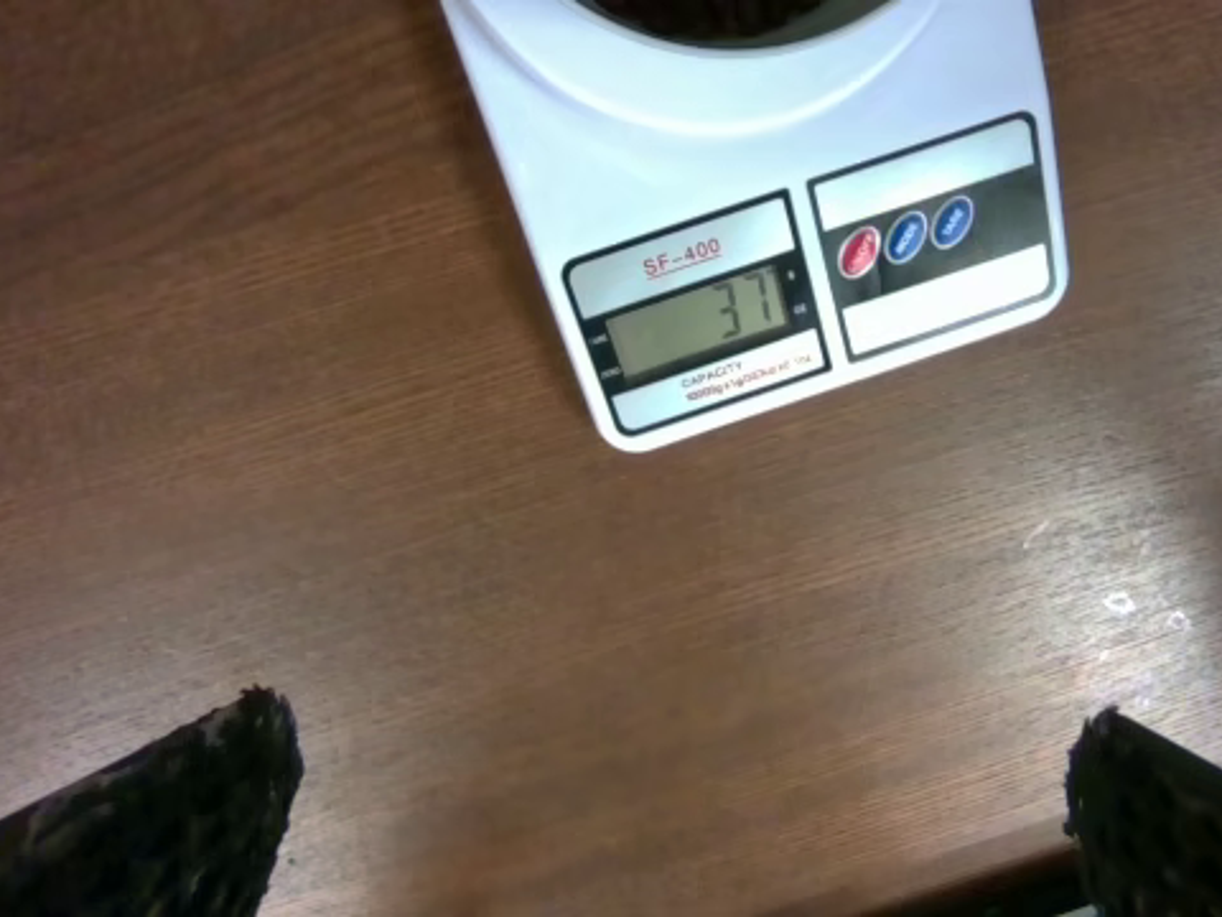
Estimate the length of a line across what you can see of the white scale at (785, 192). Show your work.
True size ≈ 15.2 cm
Edges: (525, 232), (1041, 64)
Apparent size = sqrt((1041 - 525)^2 + (232 - 64)^2) = 543 px
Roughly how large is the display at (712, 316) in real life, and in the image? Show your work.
True size ≈ 5.1 cm
Edges: (617, 350), (781, 293)
Apparent size = sqrt((781 - 617)^2 + (350 - 293)^2) = 174 px
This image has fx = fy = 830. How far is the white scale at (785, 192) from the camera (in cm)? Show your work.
Distance from the camera = focal length * true size / apparent size = 830 * 15.2 / 543 = 23.2 cm
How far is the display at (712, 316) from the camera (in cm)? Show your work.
Distance from the camera = focal length * true size / apparent size = 830 * 5.1 / 174 = 24.3 cm
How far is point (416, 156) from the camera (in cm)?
24.3
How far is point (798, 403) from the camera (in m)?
0.272
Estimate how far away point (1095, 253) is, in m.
0.269
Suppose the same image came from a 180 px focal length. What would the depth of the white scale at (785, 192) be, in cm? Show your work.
Distance from the camera = focal length * true size / apparent size = 180 * 15.2 / 543 = 5.0 cm
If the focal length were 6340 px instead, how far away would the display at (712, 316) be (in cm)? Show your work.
Distance from the camera = focal length * true size / apparent size = 6340 * 5.1 / 174 = 185.8 cm
